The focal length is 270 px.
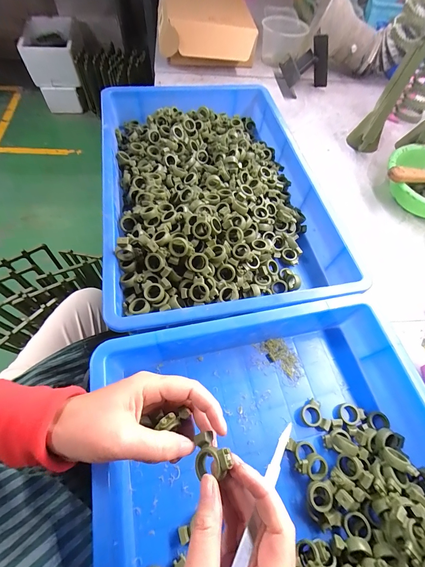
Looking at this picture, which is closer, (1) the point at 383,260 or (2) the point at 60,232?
(1) the point at 383,260

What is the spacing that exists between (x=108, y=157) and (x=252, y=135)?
354 mm

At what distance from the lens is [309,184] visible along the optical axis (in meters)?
0.483

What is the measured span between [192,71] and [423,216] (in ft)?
2.397

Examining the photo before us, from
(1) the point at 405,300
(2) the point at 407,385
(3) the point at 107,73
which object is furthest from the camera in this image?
(3) the point at 107,73

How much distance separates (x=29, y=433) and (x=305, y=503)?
297 millimetres

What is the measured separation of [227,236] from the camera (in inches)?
16.14

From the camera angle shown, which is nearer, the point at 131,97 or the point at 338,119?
the point at 131,97

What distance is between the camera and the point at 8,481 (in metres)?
0.270

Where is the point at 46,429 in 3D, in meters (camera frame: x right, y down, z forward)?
(-0.130, 0.114, 0.209)

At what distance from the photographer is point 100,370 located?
0.303m

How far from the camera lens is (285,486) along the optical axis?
0.317 metres

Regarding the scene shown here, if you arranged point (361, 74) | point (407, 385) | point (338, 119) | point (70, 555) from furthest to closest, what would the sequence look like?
point (361, 74) > point (338, 119) > point (407, 385) > point (70, 555)

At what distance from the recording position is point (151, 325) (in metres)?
0.329

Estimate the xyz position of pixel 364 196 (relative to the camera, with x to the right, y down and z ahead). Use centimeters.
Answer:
(33.1, -19.0, 58.1)

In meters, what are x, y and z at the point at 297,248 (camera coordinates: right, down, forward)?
(0.149, -0.060, 0.465)

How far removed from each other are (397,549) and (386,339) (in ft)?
0.693

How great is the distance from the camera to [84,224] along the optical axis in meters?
1.627

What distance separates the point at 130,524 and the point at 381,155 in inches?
34.06

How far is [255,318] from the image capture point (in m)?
0.342

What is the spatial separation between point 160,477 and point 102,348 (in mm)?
165

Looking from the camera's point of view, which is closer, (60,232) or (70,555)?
(70,555)

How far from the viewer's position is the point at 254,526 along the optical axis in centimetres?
18.9
